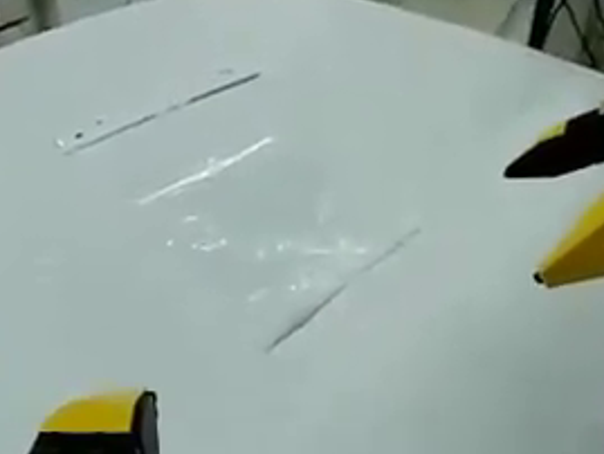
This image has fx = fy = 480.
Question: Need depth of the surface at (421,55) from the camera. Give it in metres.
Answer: approximately 0.722 m

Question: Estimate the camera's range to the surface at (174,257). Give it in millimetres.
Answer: approximately 384 mm

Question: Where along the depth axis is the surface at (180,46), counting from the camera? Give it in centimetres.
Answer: approximately 78.3 cm

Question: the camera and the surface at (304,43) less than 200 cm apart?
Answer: yes

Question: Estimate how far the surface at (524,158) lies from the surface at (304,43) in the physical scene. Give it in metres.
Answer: approximately 0.600 m

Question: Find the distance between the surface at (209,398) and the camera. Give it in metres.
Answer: approximately 0.286 m

